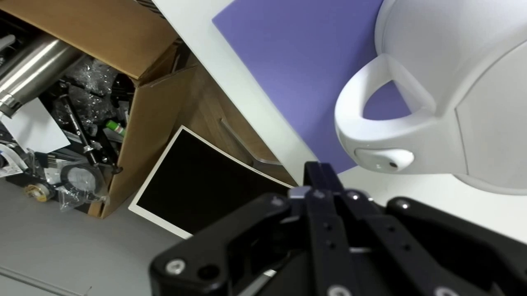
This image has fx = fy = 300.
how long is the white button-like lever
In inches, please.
About 1.4 inches
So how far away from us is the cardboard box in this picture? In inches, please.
About 27.1 inches
